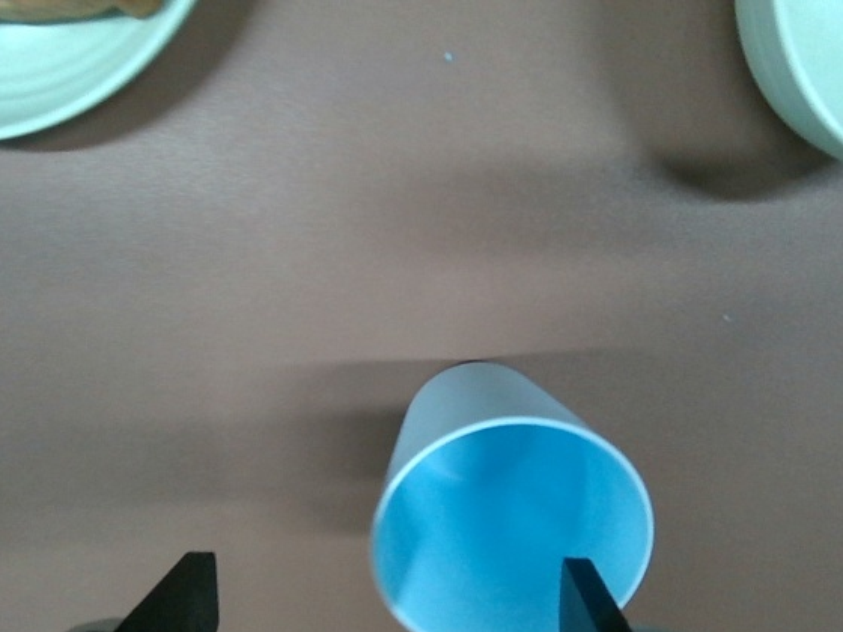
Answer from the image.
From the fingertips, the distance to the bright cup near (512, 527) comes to 68 millimeters.
